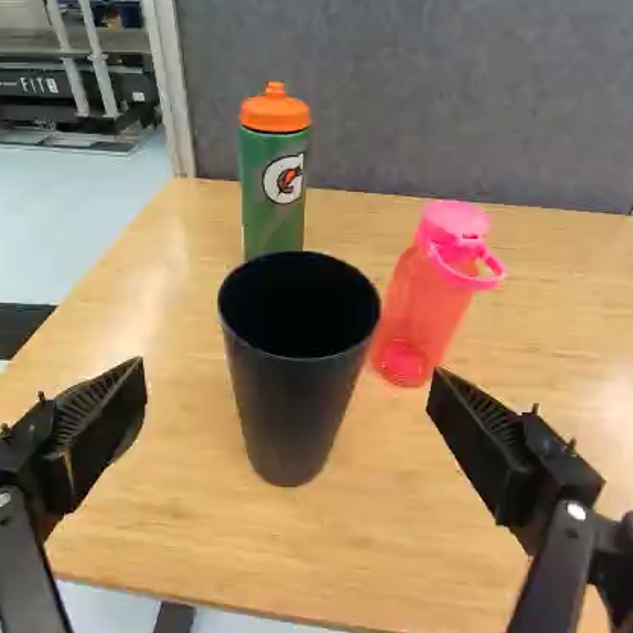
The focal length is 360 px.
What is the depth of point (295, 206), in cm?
40.7
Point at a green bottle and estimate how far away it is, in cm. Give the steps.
Location: (273, 213)
Edges: (238, 171), (305, 171)
Span in the image = 305 - 238 = 67 px
Real span ≈ 7.1 cm
Distance = focal length * real span / span in the image = 360 * 7.1 / 67 = 38.1 cm
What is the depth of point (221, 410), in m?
0.331
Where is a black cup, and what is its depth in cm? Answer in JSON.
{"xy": [299, 384], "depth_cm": 18.4}
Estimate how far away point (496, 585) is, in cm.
24.1
